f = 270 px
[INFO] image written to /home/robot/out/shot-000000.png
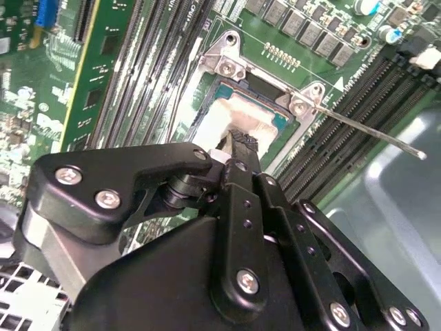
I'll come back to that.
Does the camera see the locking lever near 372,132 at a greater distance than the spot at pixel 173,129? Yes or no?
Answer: no
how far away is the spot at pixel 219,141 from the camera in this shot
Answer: The depth is 16.7cm.
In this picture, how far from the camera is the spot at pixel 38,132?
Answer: It's 17.6cm away.
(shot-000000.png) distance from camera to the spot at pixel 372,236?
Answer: Depth: 15.8cm.
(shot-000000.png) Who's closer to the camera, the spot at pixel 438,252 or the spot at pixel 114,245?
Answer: The spot at pixel 114,245 sits closer.
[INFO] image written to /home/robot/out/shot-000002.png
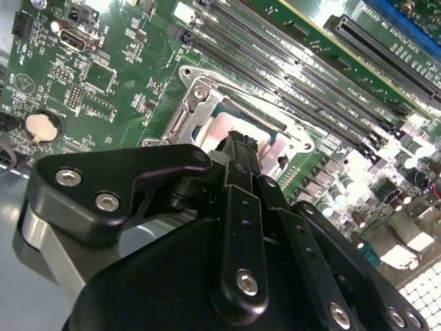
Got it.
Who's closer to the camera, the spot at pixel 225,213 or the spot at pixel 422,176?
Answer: Closer: the spot at pixel 225,213
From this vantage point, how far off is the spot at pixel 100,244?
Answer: I'd say 6.9cm.
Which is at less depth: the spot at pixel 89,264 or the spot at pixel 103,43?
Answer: The spot at pixel 89,264 is nearer the lens.
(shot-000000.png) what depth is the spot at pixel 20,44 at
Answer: Around 12.7cm.
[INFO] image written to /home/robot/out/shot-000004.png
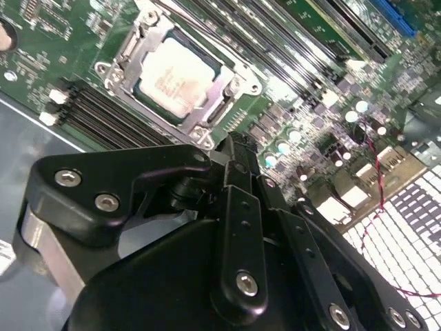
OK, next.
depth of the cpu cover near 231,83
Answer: Depth: 18.8cm.
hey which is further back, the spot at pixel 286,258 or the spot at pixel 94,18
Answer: I'd go with the spot at pixel 94,18.
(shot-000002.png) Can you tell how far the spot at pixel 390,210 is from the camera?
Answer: The depth is 21.4cm.
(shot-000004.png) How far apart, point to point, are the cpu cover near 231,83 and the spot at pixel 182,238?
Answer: Somewhere around 13.8cm.
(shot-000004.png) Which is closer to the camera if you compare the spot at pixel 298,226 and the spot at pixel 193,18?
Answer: That would be the spot at pixel 298,226.
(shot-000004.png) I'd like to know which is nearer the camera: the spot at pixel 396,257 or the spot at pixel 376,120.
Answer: That's the spot at pixel 396,257.
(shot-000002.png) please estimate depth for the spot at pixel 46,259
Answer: The spot at pixel 46,259 sits about 7.0cm away.
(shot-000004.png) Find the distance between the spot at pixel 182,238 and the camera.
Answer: Around 7.5cm.
